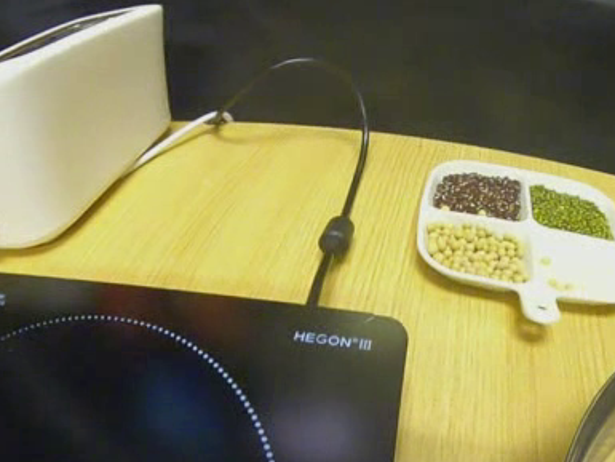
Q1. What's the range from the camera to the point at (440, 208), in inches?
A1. It's 13.6 in away.

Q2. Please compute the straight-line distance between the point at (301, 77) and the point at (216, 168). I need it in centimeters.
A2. Best guess: 19.4 cm.

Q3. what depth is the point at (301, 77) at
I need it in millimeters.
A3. 554 mm.

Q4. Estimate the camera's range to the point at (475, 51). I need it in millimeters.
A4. 507 mm from the camera.

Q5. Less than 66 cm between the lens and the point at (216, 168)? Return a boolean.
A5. true

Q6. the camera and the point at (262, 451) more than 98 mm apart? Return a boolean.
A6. true

